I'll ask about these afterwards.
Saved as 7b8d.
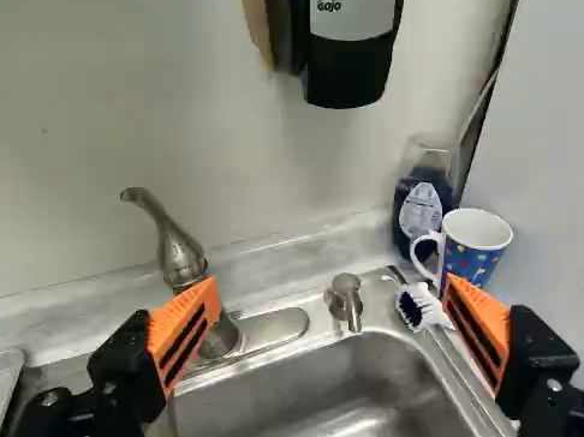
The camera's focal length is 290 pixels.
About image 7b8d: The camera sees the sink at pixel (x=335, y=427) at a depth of 19.0 inches.
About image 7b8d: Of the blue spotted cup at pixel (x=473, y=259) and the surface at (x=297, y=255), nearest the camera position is the blue spotted cup at pixel (x=473, y=259).
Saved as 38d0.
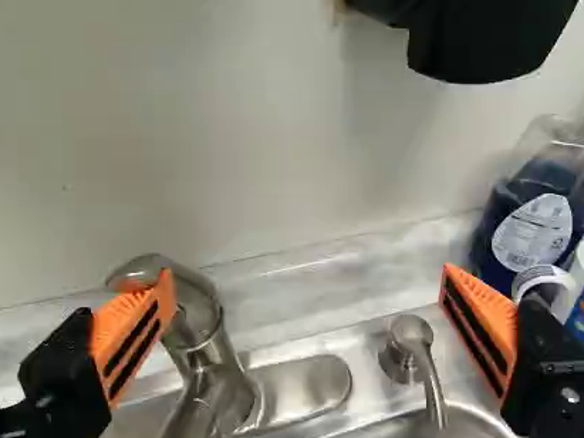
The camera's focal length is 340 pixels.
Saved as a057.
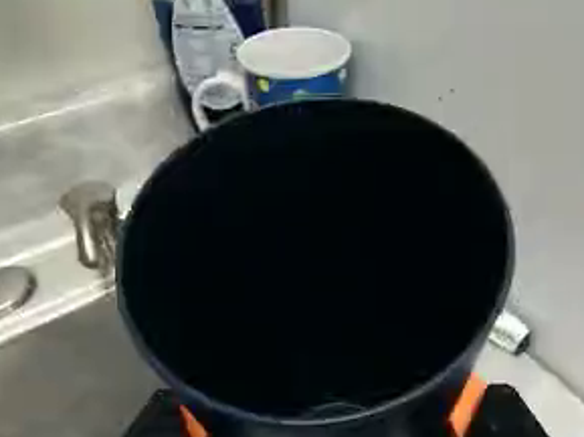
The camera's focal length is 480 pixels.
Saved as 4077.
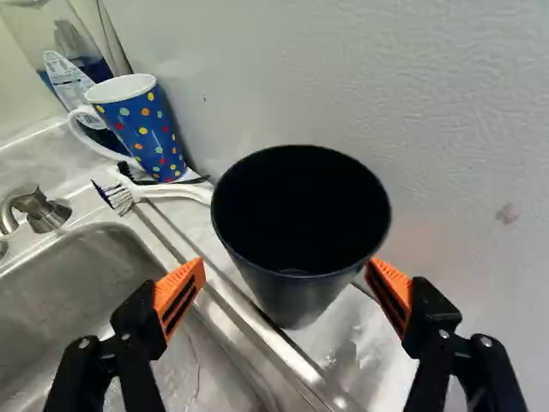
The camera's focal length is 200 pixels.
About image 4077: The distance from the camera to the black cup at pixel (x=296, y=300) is 4.1 inches.
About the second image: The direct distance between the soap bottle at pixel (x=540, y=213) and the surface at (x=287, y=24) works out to 11.3 inches.
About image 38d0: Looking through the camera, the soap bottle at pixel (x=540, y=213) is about 12.3 inches away.
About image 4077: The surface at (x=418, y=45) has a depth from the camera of 3.5 inches.
